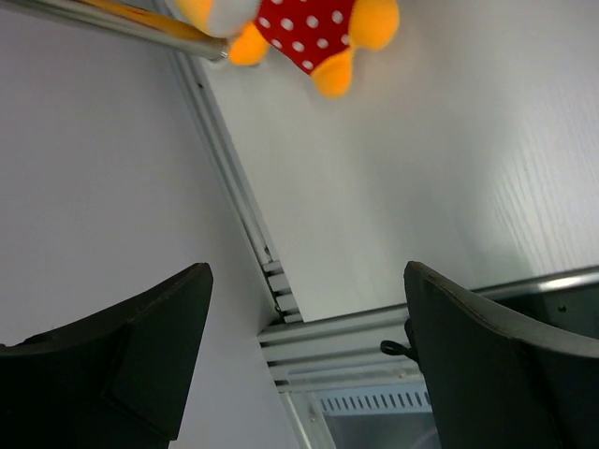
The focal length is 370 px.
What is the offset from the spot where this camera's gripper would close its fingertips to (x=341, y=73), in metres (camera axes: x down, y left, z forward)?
(-0.151, -0.031, 0.168)

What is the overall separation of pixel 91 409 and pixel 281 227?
1.266ft

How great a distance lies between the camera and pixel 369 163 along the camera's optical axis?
1.267 feet

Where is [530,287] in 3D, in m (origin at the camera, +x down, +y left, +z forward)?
(0.060, -0.216, 0.346)

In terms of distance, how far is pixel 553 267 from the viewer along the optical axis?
335 mm

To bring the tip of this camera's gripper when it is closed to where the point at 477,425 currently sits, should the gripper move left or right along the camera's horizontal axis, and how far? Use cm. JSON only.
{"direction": "right", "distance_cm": 4.0}

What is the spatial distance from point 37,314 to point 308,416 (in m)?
0.360

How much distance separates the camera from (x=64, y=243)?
0.330 m

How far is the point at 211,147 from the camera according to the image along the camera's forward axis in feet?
1.693

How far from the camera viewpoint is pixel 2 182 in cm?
30.1

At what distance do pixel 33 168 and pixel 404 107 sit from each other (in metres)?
0.350

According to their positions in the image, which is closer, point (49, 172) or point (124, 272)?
point (49, 172)

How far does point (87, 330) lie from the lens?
0.263 feet

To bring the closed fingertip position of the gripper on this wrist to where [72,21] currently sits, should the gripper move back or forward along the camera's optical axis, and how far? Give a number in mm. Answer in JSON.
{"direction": "forward", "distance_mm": 80}

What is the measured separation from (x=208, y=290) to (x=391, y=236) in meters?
0.282

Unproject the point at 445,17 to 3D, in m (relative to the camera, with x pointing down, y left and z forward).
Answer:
(-0.186, -0.127, 0.324)

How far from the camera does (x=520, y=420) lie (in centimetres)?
6.8

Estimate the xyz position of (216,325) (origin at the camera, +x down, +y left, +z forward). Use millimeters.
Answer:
(126, 109, 456)

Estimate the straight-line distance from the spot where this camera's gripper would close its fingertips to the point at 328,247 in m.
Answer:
0.284

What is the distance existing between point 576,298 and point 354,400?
10.88 inches

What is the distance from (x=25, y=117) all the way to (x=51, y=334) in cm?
34.4

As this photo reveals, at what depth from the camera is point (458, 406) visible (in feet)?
0.316

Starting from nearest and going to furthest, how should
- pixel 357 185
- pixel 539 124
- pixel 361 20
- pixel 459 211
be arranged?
pixel 361 20, pixel 539 124, pixel 459 211, pixel 357 185

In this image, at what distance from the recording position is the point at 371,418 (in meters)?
0.459

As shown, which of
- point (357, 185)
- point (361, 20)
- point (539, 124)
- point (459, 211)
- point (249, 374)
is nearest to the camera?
point (361, 20)

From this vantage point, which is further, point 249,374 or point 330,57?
point 249,374
